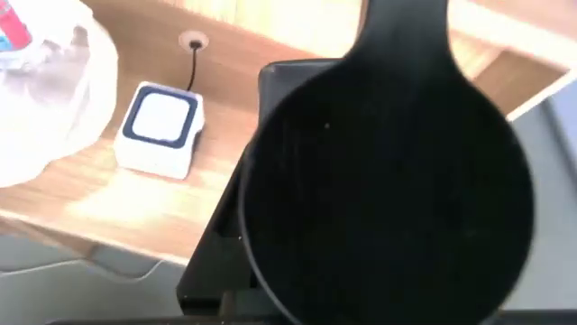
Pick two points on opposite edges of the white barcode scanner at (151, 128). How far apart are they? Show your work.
Real size ≈ 9.6 cm
Endpoints: (124, 121), (194, 139)
Apparent size = sqrt((194 - 124)^2 + (139 - 121)^2) = 72 px
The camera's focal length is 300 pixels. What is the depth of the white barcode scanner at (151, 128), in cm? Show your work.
Distance from the camera = focal length * real size / apparent size = 300 * 9.6 / 72 = 40.0 cm
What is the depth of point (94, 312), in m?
0.908
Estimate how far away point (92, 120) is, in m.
0.404
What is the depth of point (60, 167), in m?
0.407
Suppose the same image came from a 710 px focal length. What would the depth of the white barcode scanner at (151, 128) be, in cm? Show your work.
Distance from the camera = focal length * real size / apparent size = 710 * 9.6 / 72 = 94.7 cm
